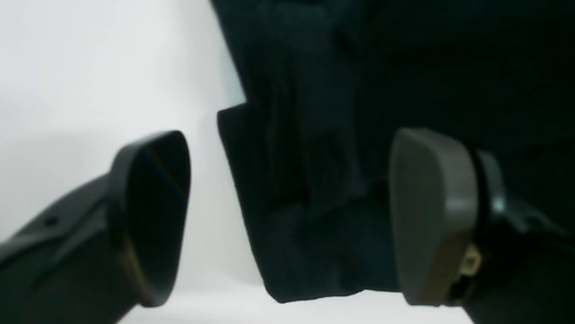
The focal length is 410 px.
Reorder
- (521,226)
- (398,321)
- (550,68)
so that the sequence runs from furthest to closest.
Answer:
(398,321)
(550,68)
(521,226)

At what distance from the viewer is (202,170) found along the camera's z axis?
0.702 feet

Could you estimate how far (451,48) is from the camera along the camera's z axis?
15.2 centimetres

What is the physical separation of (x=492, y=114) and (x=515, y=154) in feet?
0.059

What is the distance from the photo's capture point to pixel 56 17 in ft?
0.744

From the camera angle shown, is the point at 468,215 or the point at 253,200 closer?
the point at 468,215

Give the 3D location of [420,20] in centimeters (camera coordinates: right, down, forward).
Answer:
(4.9, -5.2, 15.2)

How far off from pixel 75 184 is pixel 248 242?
12.3cm

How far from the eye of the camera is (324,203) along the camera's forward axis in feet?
0.590

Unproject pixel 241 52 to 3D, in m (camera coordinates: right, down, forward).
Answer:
(-0.020, -0.047, 0.180)

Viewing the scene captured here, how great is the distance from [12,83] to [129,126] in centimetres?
8.7

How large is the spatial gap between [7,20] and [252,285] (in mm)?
205

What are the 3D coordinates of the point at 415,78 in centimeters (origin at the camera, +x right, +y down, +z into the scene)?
(5.1, -3.2, 16.1)

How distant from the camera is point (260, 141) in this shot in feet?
0.609

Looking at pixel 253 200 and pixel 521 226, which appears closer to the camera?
pixel 521 226

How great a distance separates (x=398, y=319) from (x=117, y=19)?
0.663ft

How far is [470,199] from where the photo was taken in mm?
74

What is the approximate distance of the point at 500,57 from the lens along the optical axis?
14.6 cm

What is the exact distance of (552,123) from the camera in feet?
0.471

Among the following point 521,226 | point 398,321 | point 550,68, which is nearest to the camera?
point 521,226

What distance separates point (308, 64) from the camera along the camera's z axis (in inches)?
6.43

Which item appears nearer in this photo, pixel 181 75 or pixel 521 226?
pixel 521 226

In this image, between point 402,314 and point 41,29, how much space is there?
243 mm
